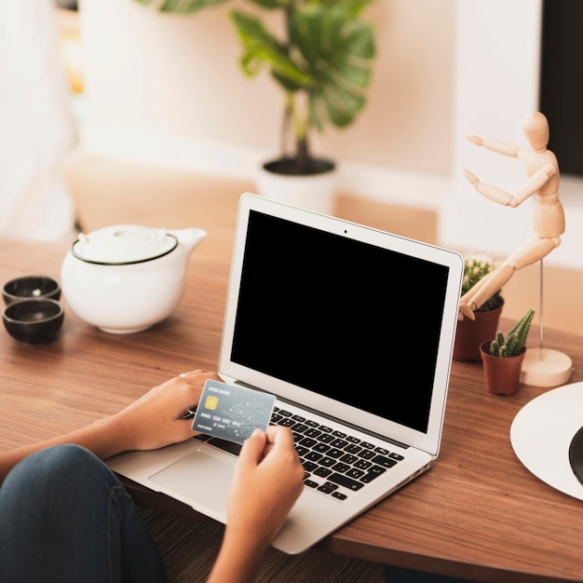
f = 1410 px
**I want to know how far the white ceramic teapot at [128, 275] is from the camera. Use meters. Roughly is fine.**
1.78 m

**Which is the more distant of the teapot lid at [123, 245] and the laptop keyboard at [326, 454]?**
The teapot lid

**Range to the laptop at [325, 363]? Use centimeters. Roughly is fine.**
160 cm

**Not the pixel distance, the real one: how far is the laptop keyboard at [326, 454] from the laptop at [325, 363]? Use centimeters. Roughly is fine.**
12 cm

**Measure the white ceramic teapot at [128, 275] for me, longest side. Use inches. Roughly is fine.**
8 in

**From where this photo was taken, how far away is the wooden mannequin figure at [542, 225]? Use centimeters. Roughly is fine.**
166 cm

